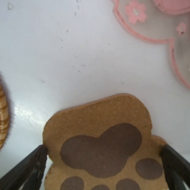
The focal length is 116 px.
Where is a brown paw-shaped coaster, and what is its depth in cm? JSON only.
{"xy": [99, 116], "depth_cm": 9.0}
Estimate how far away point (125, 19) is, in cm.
8.3
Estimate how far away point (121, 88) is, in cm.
9.3
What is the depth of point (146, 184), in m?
0.102
